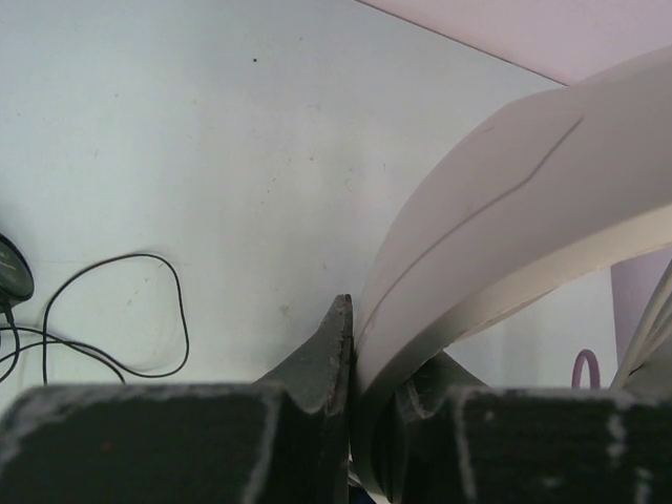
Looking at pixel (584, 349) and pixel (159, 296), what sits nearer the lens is pixel (159, 296).
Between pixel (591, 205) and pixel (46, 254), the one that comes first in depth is pixel (591, 205).
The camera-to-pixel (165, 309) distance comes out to 47.4cm.
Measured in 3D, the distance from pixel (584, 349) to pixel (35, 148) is 78.9cm.
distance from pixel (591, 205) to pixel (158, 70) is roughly 53.8cm
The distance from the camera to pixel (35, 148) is 45.1cm.
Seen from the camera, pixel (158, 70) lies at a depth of 50.9cm.
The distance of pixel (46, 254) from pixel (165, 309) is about 11.4cm.
